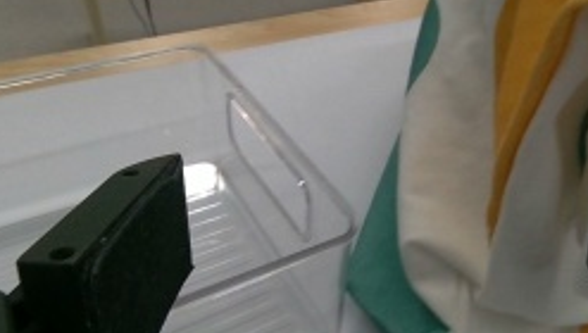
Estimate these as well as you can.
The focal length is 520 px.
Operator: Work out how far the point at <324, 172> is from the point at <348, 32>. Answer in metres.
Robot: 0.20
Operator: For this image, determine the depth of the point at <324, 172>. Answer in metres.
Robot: 0.32
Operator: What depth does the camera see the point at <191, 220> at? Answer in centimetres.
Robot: 29
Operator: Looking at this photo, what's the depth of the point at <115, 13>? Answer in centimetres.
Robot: 154
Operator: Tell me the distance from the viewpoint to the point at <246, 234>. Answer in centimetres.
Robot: 28
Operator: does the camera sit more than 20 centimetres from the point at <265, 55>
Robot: yes
